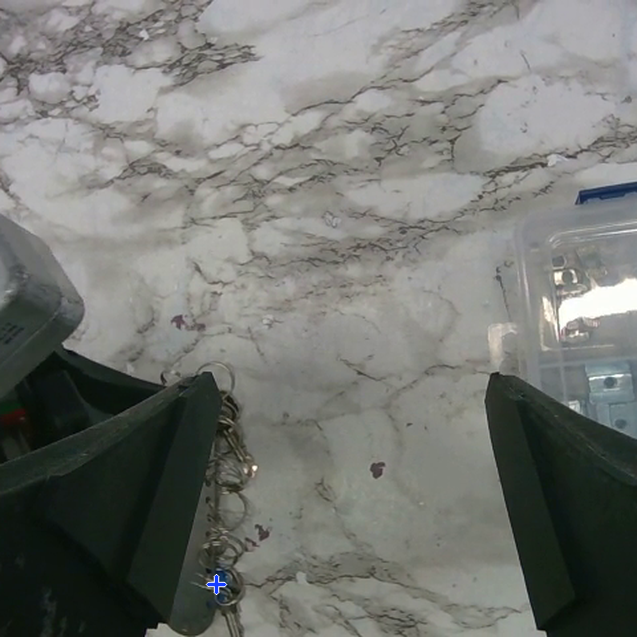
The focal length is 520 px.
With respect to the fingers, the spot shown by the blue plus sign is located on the left.
